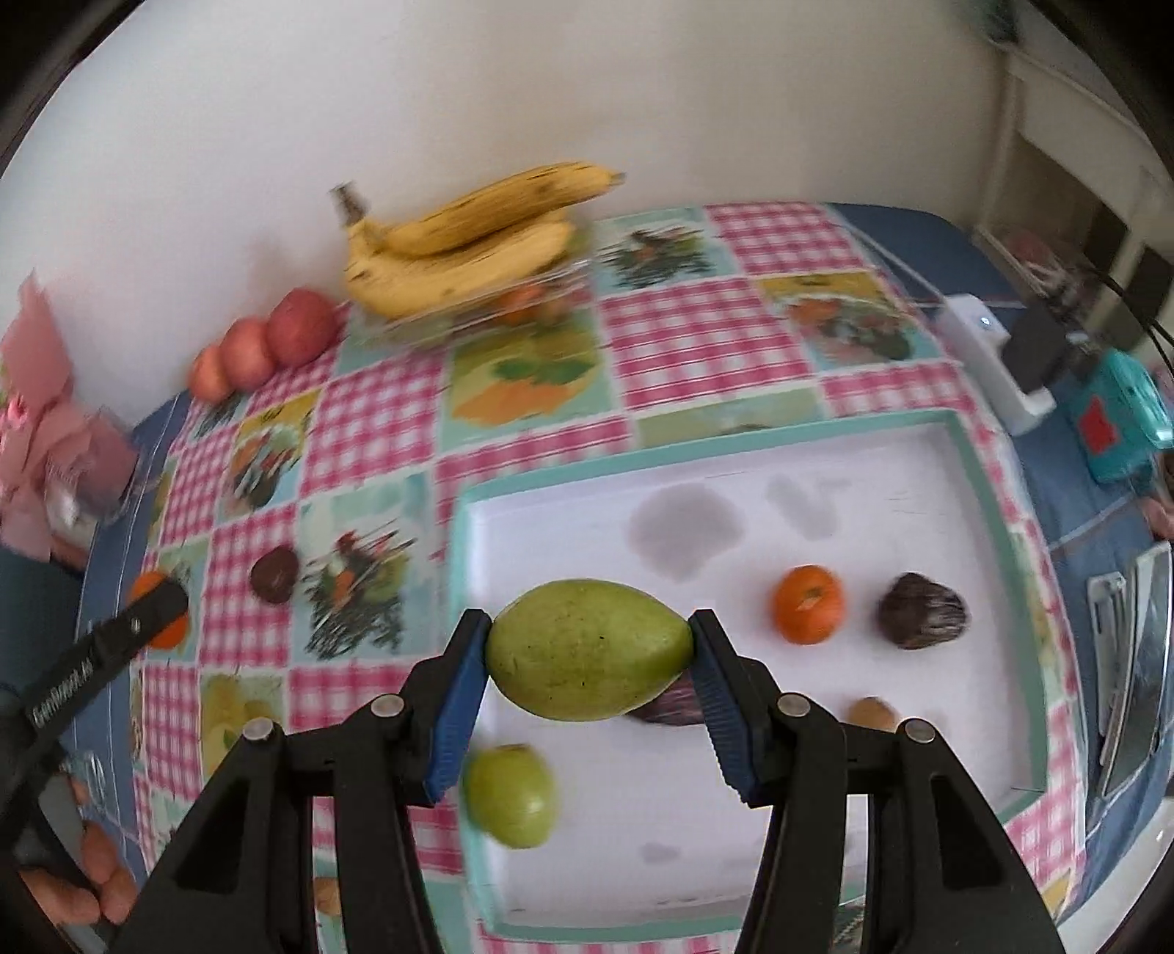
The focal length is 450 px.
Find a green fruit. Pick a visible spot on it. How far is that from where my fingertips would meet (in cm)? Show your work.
Where the fingertips would meet: at (588, 628), depth ≈ 12.9 cm
Green fruit: at (577, 650), depth ≈ 9.4 cm
Ahead = object depth - fingertip depth = 9.4 - 12.9 = -3.5 cm
Right of the fingertips ≈ -0.3 cm
Down from the fingertips ≈ -0.5 cm
Distance = √(ahead² + right² + down²) = √((-3.5)² + (-0.3)² + (-0.5)²) = 3.5 cm
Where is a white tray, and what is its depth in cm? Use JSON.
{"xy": [654, 849], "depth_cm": 15.2}
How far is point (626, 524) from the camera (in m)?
0.22
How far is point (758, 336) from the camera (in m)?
0.25
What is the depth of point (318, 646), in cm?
22.5
